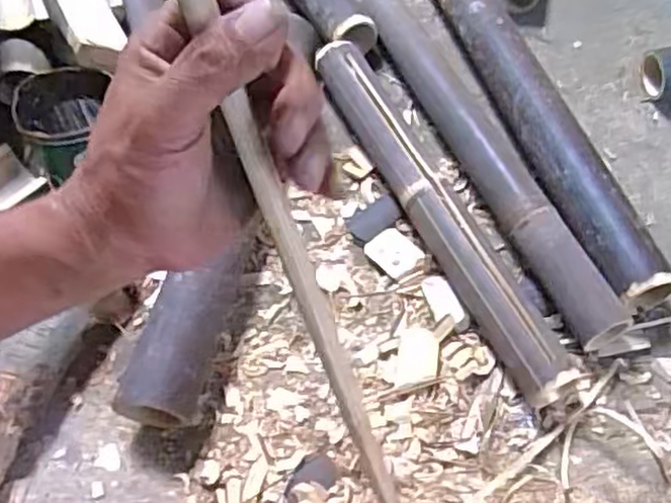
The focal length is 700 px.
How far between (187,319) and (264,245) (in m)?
0.136

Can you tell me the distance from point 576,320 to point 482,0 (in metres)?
0.431

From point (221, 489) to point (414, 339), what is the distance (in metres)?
0.216

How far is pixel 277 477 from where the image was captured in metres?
0.616

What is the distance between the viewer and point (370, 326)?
2.253 feet

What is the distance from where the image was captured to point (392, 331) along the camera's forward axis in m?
0.680

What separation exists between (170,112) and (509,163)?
20.01 inches

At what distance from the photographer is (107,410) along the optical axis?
26.27 inches

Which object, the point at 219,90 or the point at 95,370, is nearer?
the point at 219,90

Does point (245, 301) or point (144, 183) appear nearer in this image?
point (144, 183)

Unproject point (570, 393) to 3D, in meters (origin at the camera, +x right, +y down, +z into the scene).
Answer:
(0.220, 0.133, 0.624)

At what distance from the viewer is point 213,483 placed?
62.3 centimetres

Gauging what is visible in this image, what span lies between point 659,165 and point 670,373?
257mm

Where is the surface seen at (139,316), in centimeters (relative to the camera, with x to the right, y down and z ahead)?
(-18.7, 6.4, 72.1)

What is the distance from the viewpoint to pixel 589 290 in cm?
62.5

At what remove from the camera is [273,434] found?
645mm

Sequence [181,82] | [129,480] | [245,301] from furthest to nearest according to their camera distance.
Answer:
[245,301], [129,480], [181,82]

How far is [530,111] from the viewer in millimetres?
735

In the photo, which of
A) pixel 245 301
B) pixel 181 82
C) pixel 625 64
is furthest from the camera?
pixel 625 64

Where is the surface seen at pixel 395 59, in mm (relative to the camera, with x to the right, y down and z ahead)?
(75, -234, 848)

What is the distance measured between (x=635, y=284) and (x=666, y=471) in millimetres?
170

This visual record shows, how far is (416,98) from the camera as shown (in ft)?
2.750

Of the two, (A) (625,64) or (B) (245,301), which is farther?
(A) (625,64)
